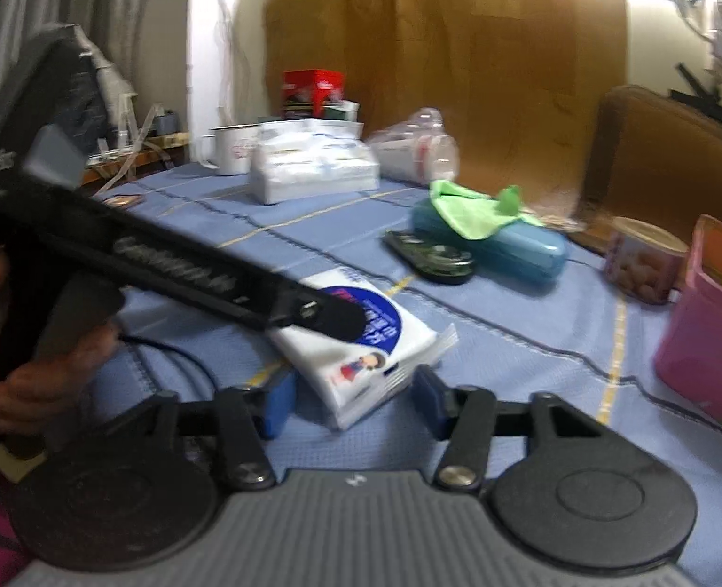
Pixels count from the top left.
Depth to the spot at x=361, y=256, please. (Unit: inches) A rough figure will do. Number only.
11

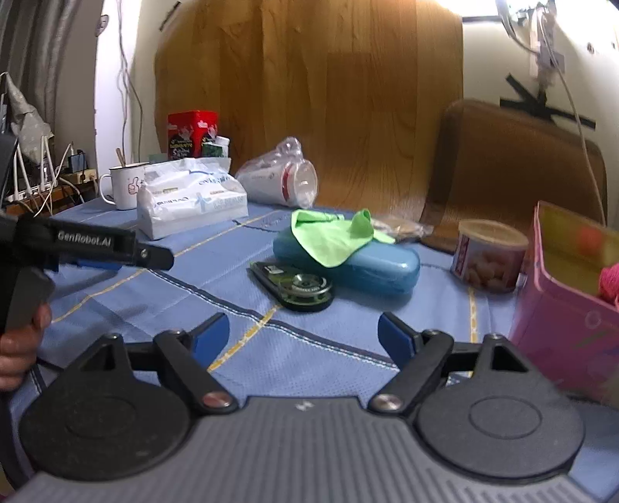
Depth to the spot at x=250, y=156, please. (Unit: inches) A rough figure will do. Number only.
24

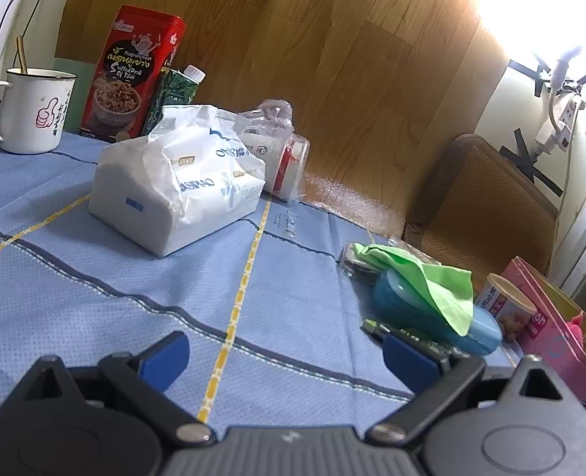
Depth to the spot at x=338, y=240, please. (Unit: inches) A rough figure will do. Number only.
15

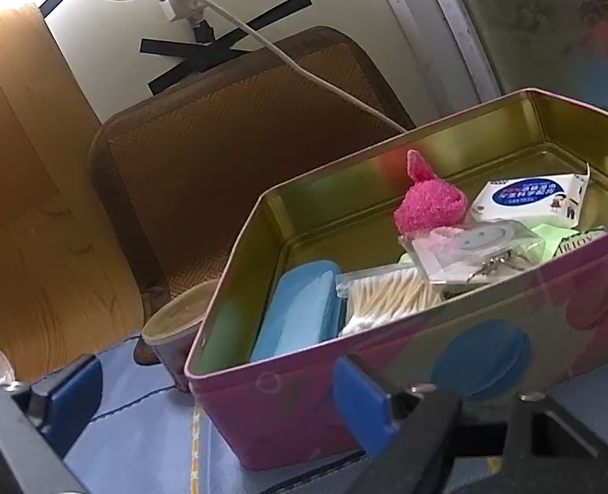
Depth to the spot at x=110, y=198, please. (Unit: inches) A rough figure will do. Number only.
22

